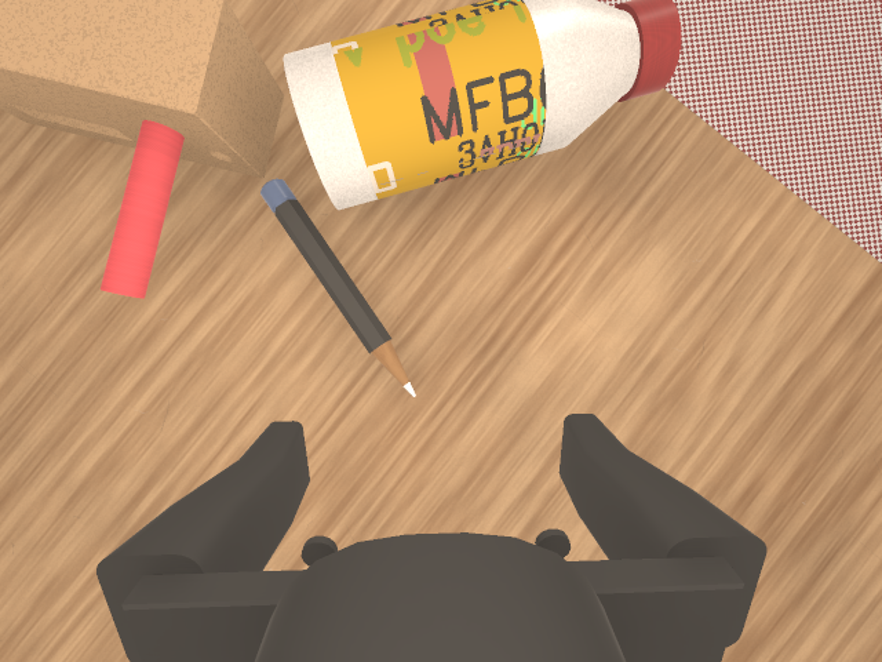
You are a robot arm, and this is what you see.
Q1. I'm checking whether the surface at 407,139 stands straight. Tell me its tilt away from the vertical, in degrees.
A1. 45°

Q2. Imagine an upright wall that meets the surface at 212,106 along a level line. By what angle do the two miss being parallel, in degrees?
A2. 0°

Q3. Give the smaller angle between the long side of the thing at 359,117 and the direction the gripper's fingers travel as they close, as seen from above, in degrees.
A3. 15°

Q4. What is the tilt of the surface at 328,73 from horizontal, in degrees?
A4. 9°

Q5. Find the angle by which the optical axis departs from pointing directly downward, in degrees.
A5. 2°

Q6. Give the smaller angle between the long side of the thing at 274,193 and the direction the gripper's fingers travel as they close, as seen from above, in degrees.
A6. 57°

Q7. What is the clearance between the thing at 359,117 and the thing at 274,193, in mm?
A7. 13 mm

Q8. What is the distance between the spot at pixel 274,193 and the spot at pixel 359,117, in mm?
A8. 55 mm

